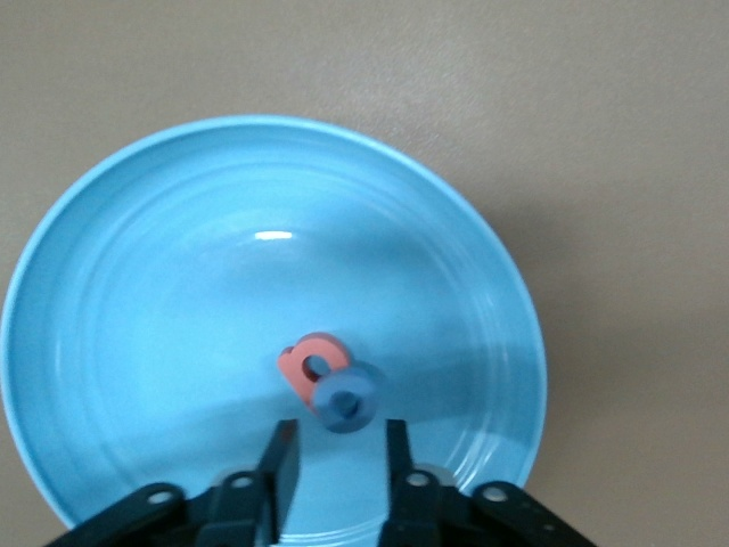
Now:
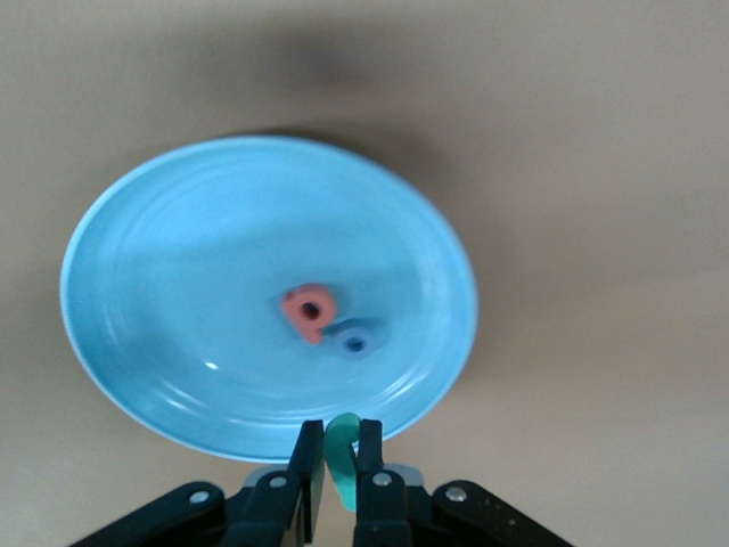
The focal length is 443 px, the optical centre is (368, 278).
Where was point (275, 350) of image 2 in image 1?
hidden
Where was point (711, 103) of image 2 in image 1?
out of view
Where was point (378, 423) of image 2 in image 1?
on the gripper
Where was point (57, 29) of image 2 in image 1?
[43, 62]
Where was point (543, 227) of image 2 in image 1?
[626, 247]
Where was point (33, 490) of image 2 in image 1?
out of view
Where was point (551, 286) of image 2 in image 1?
[657, 336]
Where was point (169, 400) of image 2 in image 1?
hidden
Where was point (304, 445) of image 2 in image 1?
on the gripper
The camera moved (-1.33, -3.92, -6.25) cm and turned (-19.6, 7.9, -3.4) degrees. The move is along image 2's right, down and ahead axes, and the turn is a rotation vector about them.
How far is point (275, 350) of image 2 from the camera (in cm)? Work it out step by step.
Same point in image 1: hidden, so can't triangulate
Depth by eye ≈ 25.4 cm
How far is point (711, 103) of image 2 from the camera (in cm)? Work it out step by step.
Same point in image 1: out of view, so can't triangulate
Depth by eye ≈ 20.6 cm
